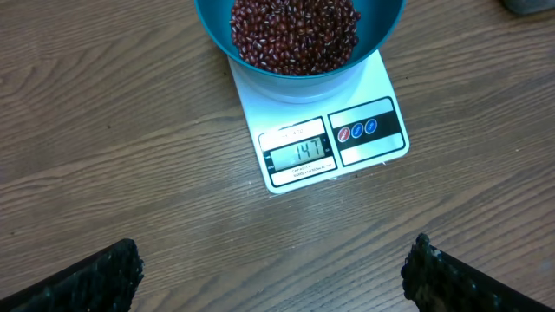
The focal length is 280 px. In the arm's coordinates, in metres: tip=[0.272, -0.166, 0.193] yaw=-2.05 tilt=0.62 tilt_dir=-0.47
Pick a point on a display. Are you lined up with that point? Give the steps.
Display: pixel (303, 152)
Where the gripper would land if it went straight down: (277, 219)
Gap right in the picture ≈ 0.025 m
Gap up in the picture ≈ 0.068 m
Picture right, in the arm's axes = (cos(yaw), sin(yaw)) = (cos(-2.05), sin(-2.05)) = (-0.461, -0.887)
Picture up, in the arm's axes = (-sin(yaw), cos(yaw)) = (0.887, -0.461)
Move = gap right * picture right + gap up * picture up = 0.025 * (-0.461, -0.887) + 0.068 * (0.887, -0.461) = (0.049, -0.054) m
Target = tip + move = (0.272, -0.166) + (0.049, -0.054) = (0.321, -0.220) m
Distance to move = sqrt(0.049^2 + (-0.054)^2) = 0.073 m
Lined up (within 0.02 m)? 0.073 >= 0.02, so no
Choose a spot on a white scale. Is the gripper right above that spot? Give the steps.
White scale: pixel (326, 126)
Where the gripper would land if it went straight down: (277, 219)
Gap right in the picture ≈ 0.048 m
Gap up in the picture ≈ 0.094 m
Picture right, in the arm's axes = (cos(yaw), sin(yaw)) = (cos(-2.05), sin(-2.05)) = (-0.461, -0.887)
Picture up, in the arm's axes = (-sin(yaw), cos(yaw)) = (0.887, -0.461)
Move = gap right * picture right + gap up * picture up = 0.048 * (-0.461, -0.887) + 0.094 * (0.887, -0.461) = (0.061, -0.086) m
Target = tip + move = (0.272, -0.166) + (0.061, -0.086) = (0.333, -0.252) m
Distance to move = sqrt(0.061^2 + (-0.086)^2) = 0.105 m
Lined up (within 0.02 m)? 0.105 >= 0.02, so no
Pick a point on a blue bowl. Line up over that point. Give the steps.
Blue bowl: pixel (376, 18)
Where the gripper would land if it went straight down: (277, 219)
Gap right in the picture ≈ 0.087 m
Gap up in the picture ≈ 0.180 m
Picture right, in the arm's axes = (cos(yaw), sin(yaw)) = (cos(-2.05), sin(-2.05)) = (-0.461, -0.887)
Picture up, in the arm's axes = (-sin(yaw), cos(yaw)) = (0.887, -0.461)
Move = gap right * picture right + gap up * picture up = 0.087 * (-0.461, -0.887) + 0.180 * (0.887, -0.461) = (0.120, -0.160) m
Target = tip + move = (0.272, -0.166) + (0.120, -0.160) = (0.392, -0.326) m
Distance to move = sqrt(0.120^2 + (-0.160)^2) = 0.200 m
Lined up before the move (within 0.02 m)? 0.200 >= 0.02, so no
